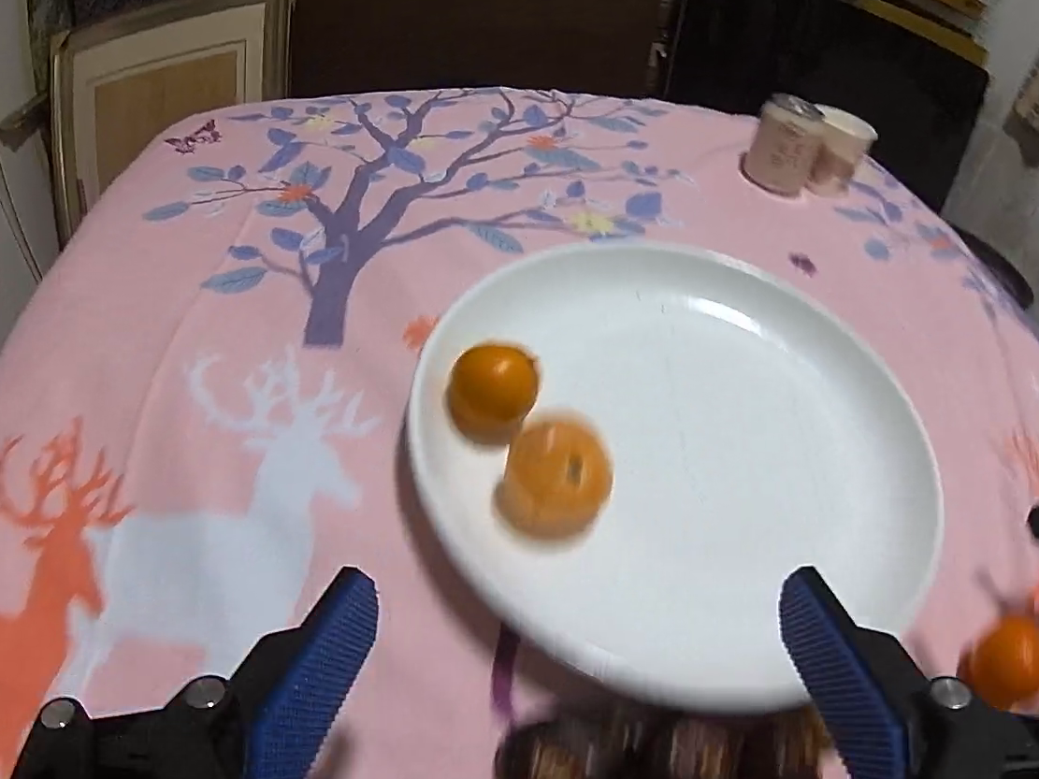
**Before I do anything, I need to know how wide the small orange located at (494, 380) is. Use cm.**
I'd say 4 cm.

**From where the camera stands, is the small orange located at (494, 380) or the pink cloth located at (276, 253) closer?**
Closer: the small orange

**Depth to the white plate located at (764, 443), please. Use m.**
0.29 m or so.

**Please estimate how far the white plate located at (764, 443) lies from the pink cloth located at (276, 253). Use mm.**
Estimated: 323 mm.

